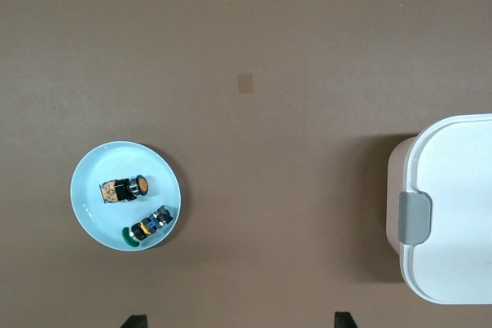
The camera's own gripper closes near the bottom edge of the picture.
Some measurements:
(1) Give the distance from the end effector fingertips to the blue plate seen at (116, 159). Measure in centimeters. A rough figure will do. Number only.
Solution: 45
